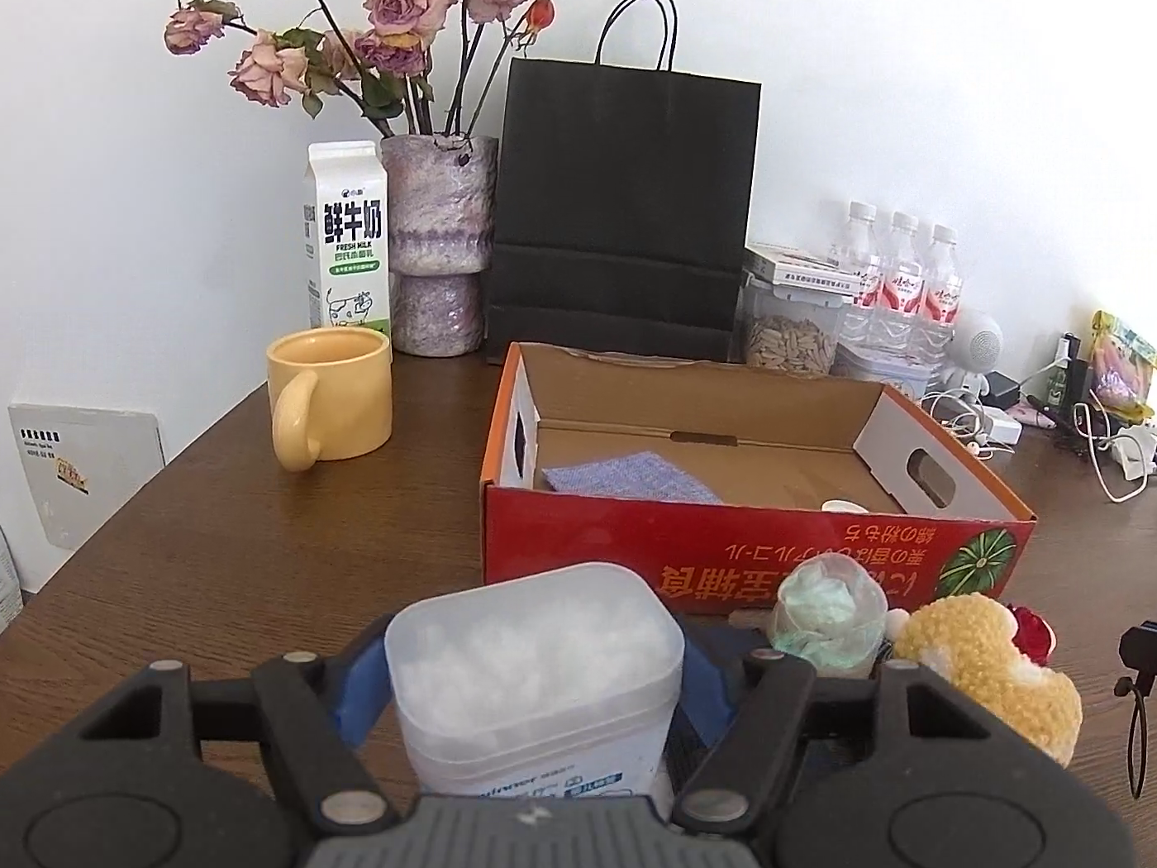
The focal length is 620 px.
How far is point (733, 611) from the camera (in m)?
0.314
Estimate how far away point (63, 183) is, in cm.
68.0
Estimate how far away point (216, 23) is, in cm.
43.8
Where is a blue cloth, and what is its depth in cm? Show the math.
Location: (627, 478)
Edges: (547, 468), (698, 480)
Apparent span = √((698 − 547)² + (480 − 468)²) = 151 px
True span ≈ 10.8 cm
Distance = focal length × true span / apparent span = 620 × 10.8 / 151 = 44.3 cm
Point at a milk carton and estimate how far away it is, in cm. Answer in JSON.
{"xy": [348, 238], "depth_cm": 55.0}
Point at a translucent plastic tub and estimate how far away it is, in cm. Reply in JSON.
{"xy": [536, 684], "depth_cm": 11.5}
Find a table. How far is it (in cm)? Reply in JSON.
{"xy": [210, 569], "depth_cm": 32.1}
